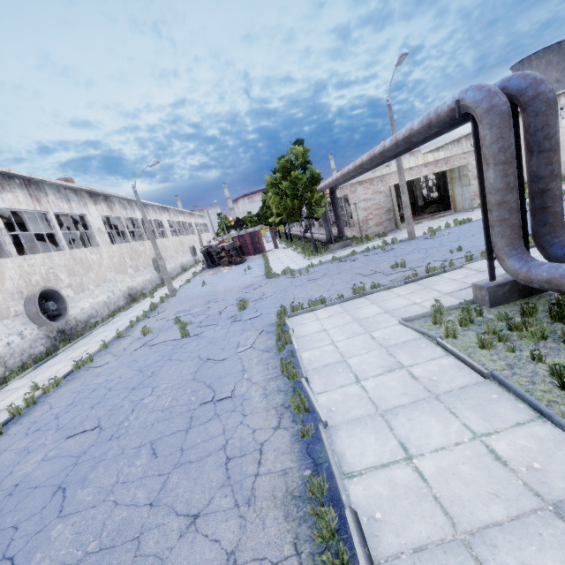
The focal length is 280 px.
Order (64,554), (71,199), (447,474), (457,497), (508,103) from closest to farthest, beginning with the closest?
(457,497) < (447,474) < (64,554) < (508,103) < (71,199)

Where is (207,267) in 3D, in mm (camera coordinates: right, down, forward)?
(-10404, -2129, 38938)

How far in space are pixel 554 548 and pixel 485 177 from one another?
21.5 feet

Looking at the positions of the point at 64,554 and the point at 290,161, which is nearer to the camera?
the point at 64,554

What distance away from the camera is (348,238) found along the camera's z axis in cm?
2684

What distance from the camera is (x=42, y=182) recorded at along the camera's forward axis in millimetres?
18203

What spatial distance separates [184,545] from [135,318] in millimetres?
17295

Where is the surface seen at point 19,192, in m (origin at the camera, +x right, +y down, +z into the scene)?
(-15.08, -5.20, 16.22)

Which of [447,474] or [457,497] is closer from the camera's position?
[457,497]

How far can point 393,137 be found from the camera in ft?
31.9

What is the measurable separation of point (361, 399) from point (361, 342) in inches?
88.4

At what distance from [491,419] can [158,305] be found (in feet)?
67.0

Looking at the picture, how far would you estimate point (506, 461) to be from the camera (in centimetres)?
354

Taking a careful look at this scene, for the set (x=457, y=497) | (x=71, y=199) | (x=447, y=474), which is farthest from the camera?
(x=71, y=199)

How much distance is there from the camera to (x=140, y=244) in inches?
1196

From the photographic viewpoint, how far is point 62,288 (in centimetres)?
1736

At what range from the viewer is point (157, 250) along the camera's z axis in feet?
72.7

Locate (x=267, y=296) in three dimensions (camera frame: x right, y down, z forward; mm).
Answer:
(-756, 710, 14656)

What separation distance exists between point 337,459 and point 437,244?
15033 mm

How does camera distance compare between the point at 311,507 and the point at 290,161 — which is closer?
the point at 311,507

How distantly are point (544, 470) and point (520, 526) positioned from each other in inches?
32.6

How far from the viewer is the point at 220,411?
6.15 metres

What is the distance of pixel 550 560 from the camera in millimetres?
2592
